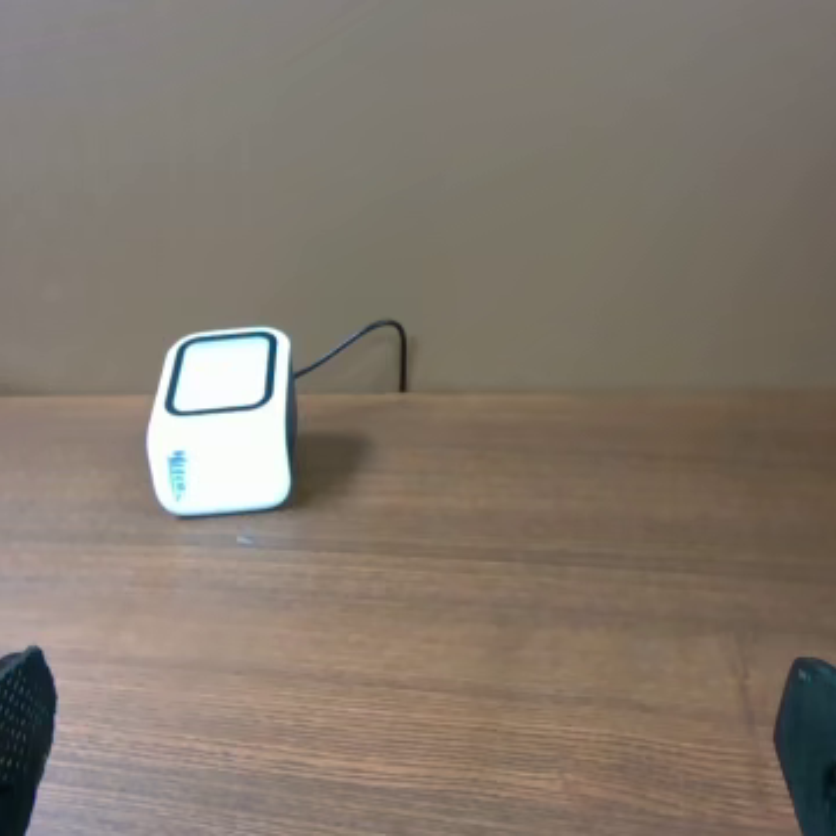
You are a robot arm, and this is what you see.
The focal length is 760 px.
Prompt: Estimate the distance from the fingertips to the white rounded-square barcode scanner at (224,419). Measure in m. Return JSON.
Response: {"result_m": 0.408}

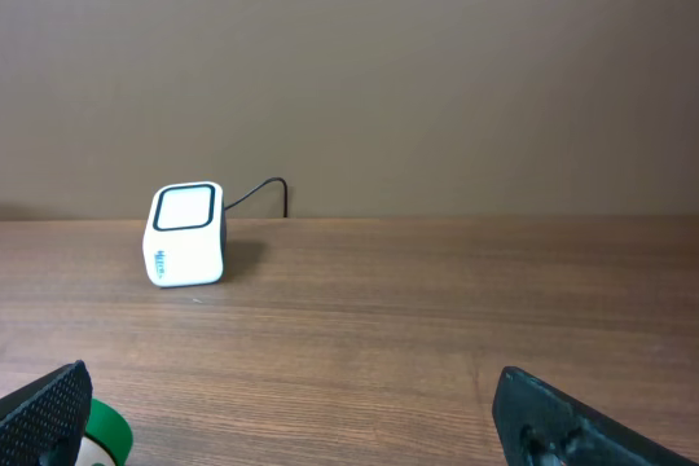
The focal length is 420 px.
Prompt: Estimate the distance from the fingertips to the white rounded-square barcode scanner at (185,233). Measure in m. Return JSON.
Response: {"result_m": 0.407}

